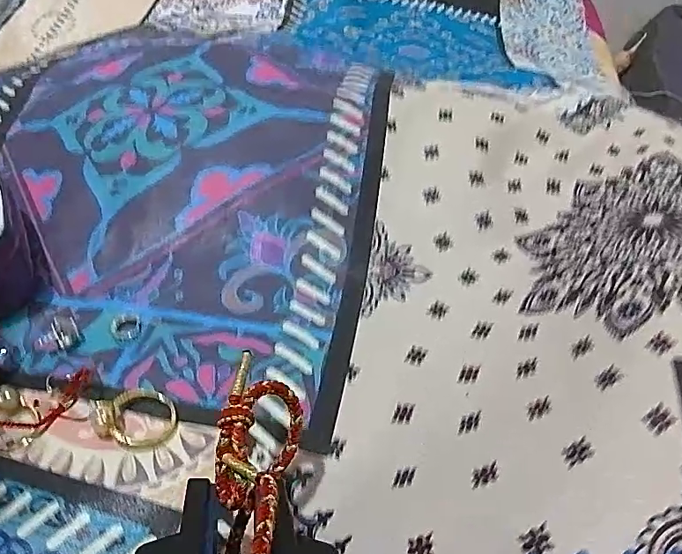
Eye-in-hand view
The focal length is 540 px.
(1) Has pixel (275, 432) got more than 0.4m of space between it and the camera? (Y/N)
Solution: N.
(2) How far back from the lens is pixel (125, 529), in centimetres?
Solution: 13cm.
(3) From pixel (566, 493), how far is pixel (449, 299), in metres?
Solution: 0.09m.
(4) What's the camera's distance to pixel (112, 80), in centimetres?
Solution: 27cm.
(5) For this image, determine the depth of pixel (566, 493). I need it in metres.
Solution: 0.10m.
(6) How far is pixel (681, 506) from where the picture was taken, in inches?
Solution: 3in.
